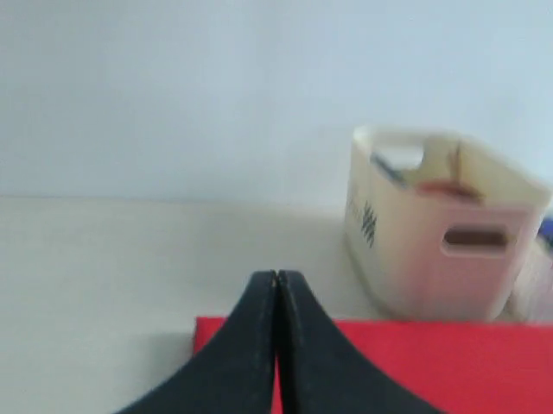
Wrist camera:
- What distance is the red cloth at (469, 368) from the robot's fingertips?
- Around 367 millimetres, I'd say.
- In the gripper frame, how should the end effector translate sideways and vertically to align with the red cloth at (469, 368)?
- It's 182 millimetres to the right and 231 millimetres down in the gripper's frame.
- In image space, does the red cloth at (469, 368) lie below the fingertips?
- Yes.
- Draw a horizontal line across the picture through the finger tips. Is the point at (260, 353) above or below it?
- In the picture, the point at (260, 353) is below the finger tips.
